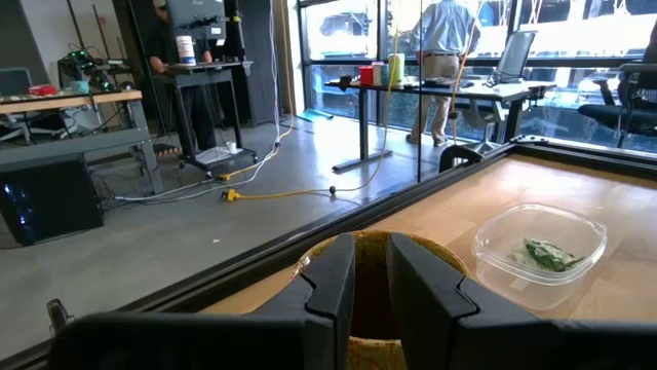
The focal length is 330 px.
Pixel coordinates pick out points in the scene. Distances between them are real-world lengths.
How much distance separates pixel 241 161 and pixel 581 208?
269.2cm

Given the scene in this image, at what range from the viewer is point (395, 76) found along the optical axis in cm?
216.8

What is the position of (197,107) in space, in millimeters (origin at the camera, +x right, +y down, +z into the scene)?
(-1146, -694, 2836)

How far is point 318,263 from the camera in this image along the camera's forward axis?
0.261 ft

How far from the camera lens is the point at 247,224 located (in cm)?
199.4

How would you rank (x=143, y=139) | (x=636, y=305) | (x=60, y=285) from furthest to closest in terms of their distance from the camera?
(x=143, y=139) → (x=60, y=285) → (x=636, y=305)

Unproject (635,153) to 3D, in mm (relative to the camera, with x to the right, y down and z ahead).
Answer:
(583, -67, 630)

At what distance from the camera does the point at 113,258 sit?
1.761 m

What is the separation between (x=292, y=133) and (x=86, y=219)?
222.4cm

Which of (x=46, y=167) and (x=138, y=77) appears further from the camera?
(x=138, y=77)

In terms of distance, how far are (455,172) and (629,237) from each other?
256mm

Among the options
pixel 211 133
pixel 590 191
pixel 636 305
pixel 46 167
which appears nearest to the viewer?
pixel 636 305

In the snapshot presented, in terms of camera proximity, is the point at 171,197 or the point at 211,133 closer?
the point at 171,197

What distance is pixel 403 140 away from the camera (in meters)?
3.318

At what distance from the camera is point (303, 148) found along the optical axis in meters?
3.282

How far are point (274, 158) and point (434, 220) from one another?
2.683m

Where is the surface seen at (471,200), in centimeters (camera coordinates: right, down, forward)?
(22.0, 1.9, 52.0)

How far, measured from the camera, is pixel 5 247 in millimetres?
1940

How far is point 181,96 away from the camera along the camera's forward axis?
248.4 cm

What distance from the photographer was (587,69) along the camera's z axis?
235.8cm

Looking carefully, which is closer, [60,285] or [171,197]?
[60,285]

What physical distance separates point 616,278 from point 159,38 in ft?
10.178

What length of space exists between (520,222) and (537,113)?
2762 millimetres
